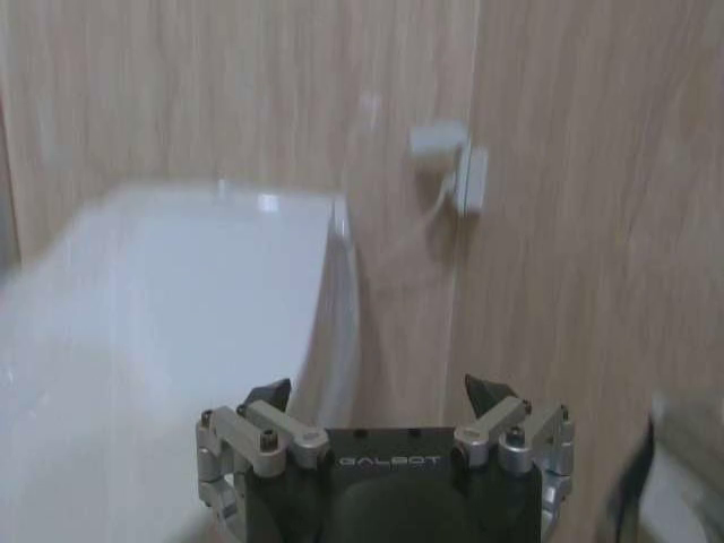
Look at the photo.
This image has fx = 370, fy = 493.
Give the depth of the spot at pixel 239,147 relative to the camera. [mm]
835

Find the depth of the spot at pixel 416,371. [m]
0.93

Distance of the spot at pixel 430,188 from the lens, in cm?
85

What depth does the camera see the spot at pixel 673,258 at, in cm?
33

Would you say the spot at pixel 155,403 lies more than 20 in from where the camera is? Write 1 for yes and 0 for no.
0

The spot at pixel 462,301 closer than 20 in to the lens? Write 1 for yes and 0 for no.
0

